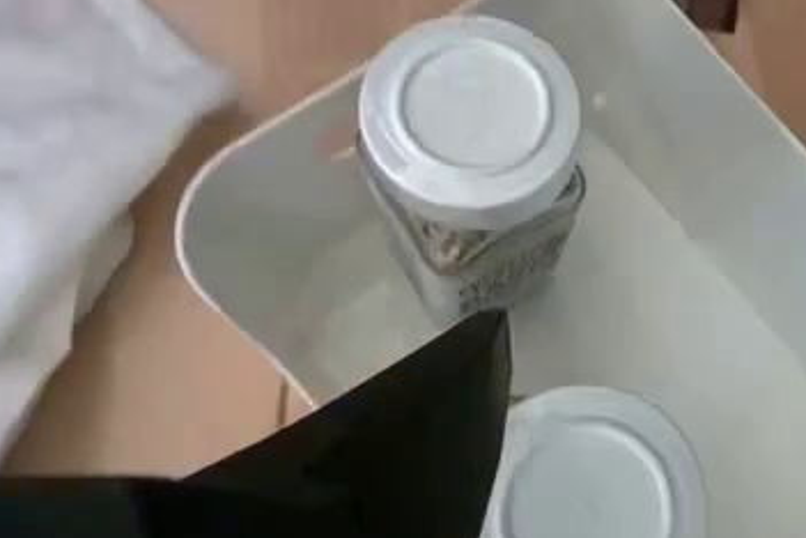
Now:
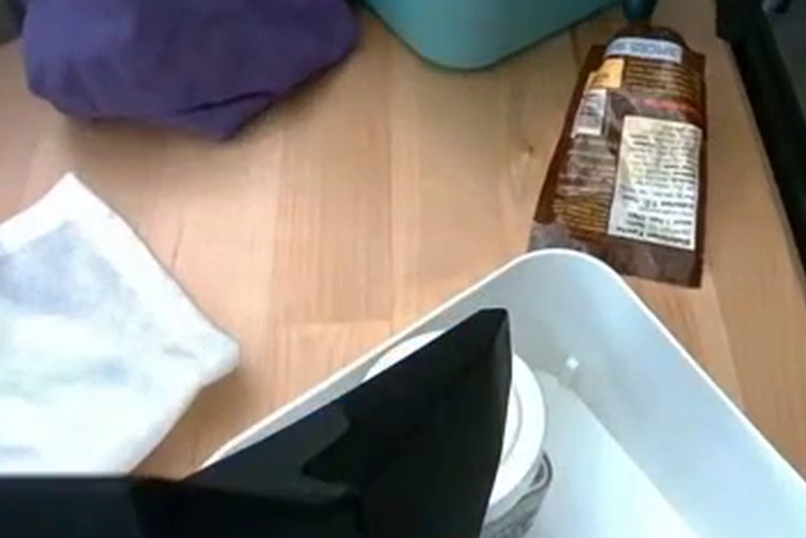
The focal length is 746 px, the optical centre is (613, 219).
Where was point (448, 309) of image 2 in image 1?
[459, 14]
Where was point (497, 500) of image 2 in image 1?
[529, 193]
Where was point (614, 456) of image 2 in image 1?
[641, 201]
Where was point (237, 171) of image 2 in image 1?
out of view
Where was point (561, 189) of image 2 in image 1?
out of view
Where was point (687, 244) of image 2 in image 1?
out of view
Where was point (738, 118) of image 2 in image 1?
out of view
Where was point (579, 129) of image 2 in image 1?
out of view
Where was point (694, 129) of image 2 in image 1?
out of view
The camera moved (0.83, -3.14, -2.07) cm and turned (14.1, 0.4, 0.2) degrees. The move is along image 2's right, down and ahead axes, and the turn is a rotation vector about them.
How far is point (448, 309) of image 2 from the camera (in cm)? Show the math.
In image 1: (459, 14)
Lens distortion: small
Without the rotation = (459, 14) rotated by (-14.1, -0.4, -0.2) degrees = (459, 203)
Disparity in y = 203 − 309 = -106 px
Pixels from centre = 203 − 219 = -16 px
Depth = (focal length × move down − pixels from centre × move ahead) / disparity = (746 × (-3.14) − (-16) × (-2.07)) / (-106) = (-2342.44 − 33.12) / (-106) = -2375.56 / (-106) = 22.4 cm
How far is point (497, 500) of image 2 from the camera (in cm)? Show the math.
In image 1: (529, 193)
Lens distortion: small
Without the rotation = (529, 193) rotated by (-14.1, -0.4, -0.2) degrees = (522, 379)
Disparity in y = 379 − 500 = -121 px
Pixels from centre = 379 − 219 = 160 px
Depth = (focal length × move down − pixels from centre × move ahead) / disparity = (746 × (-3.14) − 160 × (-2.07)) / (-121) = (-2342.44 − (-331.2)) / (-121) = -2011.24 / (-121) = 16.6 cm
